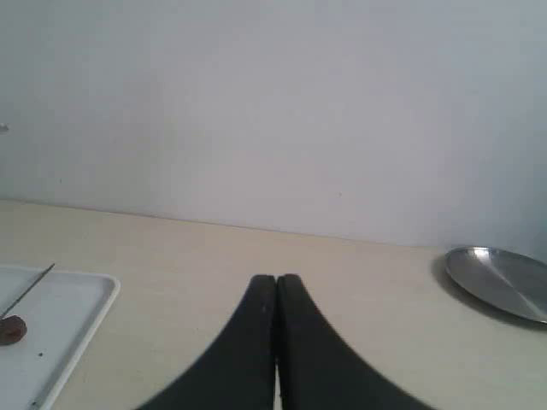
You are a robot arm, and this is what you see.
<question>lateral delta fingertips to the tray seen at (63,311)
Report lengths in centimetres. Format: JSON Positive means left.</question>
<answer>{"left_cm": 21.8}</answer>
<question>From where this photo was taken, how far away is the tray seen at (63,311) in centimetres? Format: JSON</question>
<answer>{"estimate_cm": 44.8}</answer>
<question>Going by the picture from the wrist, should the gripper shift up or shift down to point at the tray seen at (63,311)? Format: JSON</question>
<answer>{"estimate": "down"}</answer>
